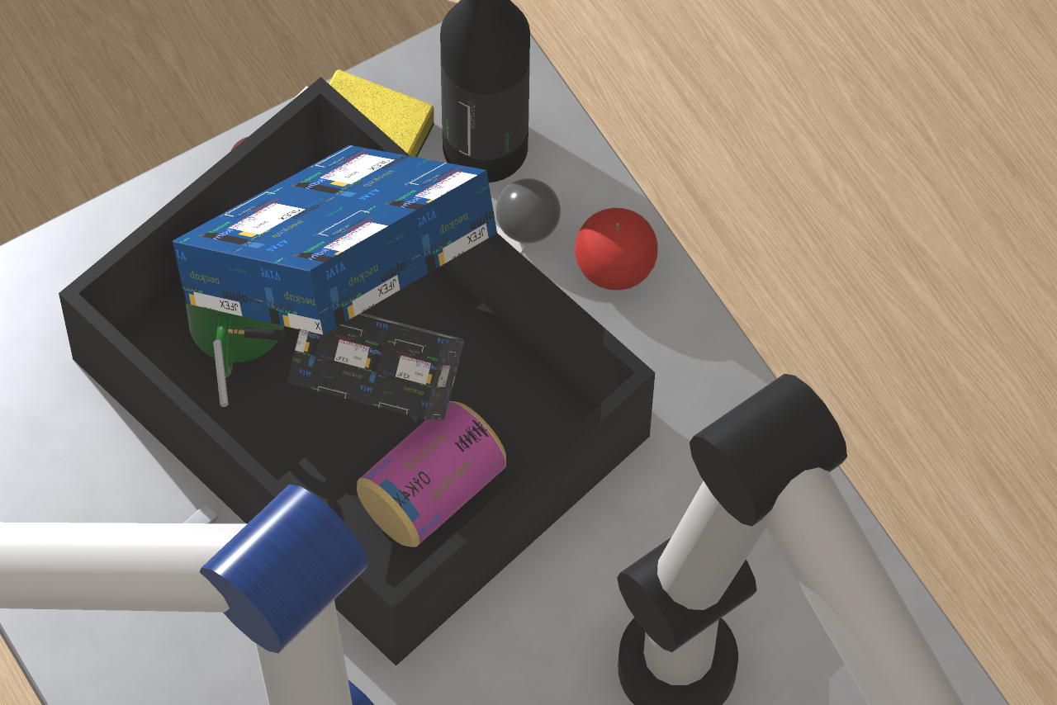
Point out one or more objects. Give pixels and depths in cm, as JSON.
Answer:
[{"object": "ball", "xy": [528, 210], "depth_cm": 323.5}]

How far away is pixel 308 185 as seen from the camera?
3134mm

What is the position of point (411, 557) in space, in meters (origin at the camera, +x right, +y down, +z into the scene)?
(-0.098, 0.172, 3.138)

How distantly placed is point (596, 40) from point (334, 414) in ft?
3.33

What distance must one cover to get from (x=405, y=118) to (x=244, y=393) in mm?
292

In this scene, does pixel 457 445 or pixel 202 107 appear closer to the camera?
pixel 457 445

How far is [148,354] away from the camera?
3.22 m

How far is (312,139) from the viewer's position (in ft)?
10.70

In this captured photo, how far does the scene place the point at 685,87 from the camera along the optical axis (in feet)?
13.37

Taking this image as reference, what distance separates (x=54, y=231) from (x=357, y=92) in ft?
0.96

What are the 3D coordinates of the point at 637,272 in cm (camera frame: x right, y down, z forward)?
(9.3, -6.9, 321.9)

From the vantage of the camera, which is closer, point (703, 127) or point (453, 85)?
point (453, 85)

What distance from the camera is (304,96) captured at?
3207 mm

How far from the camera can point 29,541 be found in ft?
8.73

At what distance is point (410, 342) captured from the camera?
3.05m

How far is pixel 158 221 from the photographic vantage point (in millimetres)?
3150

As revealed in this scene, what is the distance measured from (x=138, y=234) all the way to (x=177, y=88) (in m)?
0.94

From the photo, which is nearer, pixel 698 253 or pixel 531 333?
pixel 531 333
